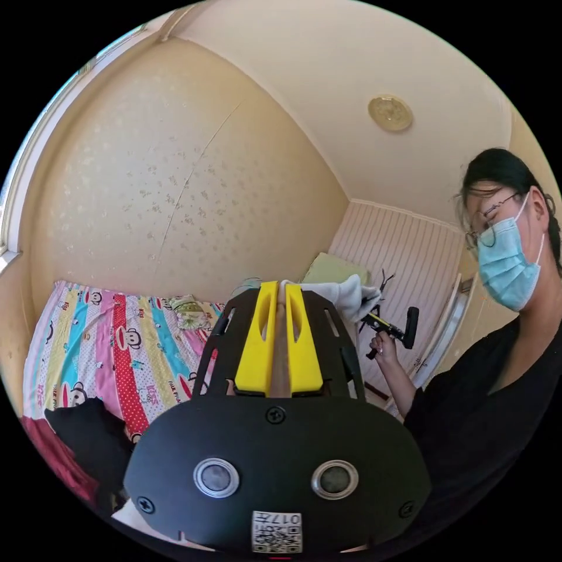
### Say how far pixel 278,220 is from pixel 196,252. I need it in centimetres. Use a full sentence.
The distance separating pixel 278,220 and pixel 196,252 is roughly 88.7 centimetres.

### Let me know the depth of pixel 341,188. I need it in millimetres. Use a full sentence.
Seen from the camera, pixel 341,188 lies at a depth of 2087 millimetres.

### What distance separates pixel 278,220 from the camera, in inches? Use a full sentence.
Measured from the camera, pixel 278,220 is 64.9 inches away.

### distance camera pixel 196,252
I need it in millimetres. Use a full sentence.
In camera coordinates, pixel 196,252 has a depth of 1222 millimetres.

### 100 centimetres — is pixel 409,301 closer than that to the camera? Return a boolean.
false

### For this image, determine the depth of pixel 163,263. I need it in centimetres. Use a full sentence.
The z-distance from the camera to pixel 163,263 is 106.5 centimetres.

